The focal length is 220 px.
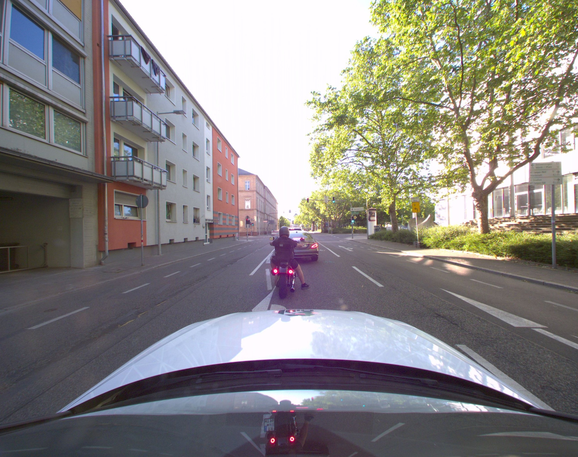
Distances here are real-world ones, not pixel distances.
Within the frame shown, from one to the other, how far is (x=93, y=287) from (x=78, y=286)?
1.56 feet

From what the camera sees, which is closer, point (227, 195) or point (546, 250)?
point (546, 250)

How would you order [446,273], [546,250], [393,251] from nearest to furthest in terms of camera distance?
[446,273] → [546,250] → [393,251]

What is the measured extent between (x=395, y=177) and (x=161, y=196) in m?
17.3

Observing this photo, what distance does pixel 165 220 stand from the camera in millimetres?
14108

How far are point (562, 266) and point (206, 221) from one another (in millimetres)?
21896

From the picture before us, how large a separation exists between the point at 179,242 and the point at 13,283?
9.21 meters

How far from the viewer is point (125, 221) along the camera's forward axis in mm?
10834

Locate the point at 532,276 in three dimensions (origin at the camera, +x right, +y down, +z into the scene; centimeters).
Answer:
(703, 143, 635)

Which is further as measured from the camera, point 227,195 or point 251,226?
point 251,226

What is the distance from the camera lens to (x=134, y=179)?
398 inches

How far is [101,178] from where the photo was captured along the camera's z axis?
28.4 ft

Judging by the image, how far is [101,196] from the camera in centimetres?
953

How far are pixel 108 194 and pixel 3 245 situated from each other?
392 centimetres

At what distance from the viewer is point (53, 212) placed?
9070 mm

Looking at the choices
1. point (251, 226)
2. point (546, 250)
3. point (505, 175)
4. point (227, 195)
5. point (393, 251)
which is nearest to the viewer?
point (546, 250)

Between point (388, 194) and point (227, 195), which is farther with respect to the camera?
point (227, 195)

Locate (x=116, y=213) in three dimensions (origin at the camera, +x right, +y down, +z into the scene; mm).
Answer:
(-8773, -663, 10778)

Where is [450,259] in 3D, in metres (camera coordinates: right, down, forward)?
(7.12, 1.45, 9.78)

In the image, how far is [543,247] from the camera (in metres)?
7.94

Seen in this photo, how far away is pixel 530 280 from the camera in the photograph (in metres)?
6.24

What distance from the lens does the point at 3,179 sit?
22.5ft

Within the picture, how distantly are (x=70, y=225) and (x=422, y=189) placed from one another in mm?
24600
